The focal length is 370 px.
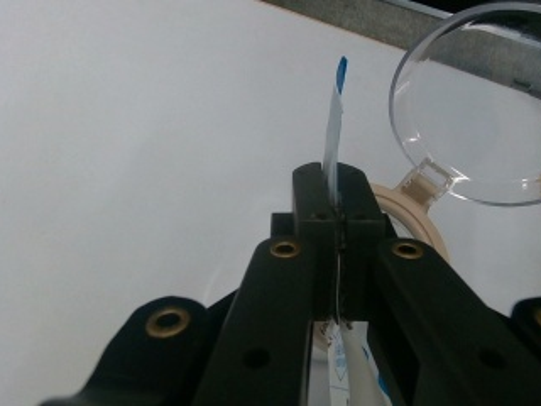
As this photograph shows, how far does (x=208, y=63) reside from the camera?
1.049 feet

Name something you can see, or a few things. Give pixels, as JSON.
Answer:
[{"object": "clear round lid", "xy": [511, 102]}]

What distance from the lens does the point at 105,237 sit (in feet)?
0.826

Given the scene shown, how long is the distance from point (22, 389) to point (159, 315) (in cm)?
20.7

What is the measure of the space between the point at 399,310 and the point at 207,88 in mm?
279

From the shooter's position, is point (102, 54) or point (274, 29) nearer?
point (102, 54)

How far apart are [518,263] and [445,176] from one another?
0.534ft

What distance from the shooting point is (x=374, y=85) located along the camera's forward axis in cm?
32.4

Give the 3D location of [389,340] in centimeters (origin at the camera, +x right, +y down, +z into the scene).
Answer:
(2.3, 2.7, 6.9)

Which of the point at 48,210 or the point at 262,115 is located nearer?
the point at 48,210

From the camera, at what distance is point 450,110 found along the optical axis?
322mm

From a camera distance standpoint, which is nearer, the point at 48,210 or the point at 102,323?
the point at 102,323

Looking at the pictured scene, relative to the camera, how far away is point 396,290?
6.7cm

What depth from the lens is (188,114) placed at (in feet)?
0.975

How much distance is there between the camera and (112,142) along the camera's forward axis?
28.1 centimetres

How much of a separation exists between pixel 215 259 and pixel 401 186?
133 millimetres

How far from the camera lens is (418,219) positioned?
0.554 ft

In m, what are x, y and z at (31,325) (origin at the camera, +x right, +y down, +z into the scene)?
(-0.140, 0.072, 0.227)
